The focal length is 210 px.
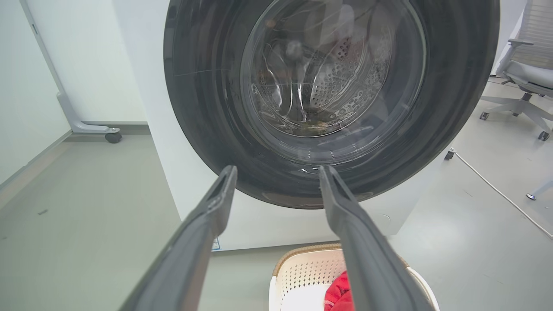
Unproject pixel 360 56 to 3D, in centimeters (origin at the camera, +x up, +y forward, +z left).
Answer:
(18.9, 36.2, -14.6)

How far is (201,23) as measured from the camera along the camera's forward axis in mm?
274

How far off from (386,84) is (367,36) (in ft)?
0.32

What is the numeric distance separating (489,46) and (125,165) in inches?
41.23

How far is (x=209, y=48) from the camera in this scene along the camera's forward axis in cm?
29.8

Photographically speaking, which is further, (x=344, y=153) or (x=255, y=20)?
(x=344, y=153)

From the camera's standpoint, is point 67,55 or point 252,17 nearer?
point 252,17

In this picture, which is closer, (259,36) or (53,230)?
(259,36)

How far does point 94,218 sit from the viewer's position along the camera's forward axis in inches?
23.85

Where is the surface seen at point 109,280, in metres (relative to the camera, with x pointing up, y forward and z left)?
(-0.285, 0.486, 0.408)

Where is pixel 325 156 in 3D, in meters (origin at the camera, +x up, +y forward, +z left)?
(0.016, 0.435, -0.100)

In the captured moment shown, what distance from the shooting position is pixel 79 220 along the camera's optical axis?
0.59 m

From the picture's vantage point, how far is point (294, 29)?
32.9 centimetres

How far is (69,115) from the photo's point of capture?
0.88 meters

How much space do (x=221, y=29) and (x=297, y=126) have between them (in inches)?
8.40

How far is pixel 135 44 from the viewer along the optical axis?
30.6 cm

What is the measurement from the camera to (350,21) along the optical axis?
323 millimetres

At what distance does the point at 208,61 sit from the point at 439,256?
0.86 m

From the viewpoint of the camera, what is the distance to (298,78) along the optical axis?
0.38 metres

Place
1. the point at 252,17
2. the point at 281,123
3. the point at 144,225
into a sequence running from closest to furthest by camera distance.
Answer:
the point at 252,17 < the point at 281,123 < the point at 144,225

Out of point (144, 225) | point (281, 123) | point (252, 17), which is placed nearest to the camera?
point (252, 17)

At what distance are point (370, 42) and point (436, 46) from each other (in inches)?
3.98

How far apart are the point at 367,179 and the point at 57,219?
0.86 meters
